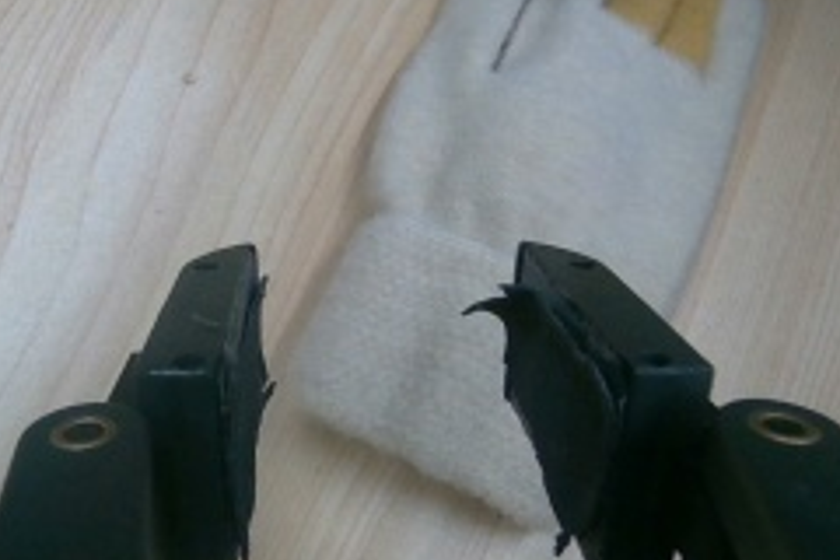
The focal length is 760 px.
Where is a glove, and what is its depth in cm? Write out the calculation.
Position in the image: (561, 117)
Edges: (383, 122), (695, 247)
Apparent span = √((695 - 383)² + (247 - 122)²) = 336 px
Physical span ≈ 8.7 cm
Depth = focal length × physical span / apparent span = 760 × 8.7 / 336 = 19.7 cm
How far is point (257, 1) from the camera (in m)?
0.221
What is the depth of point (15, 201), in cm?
19.3
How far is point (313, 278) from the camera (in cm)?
19.6
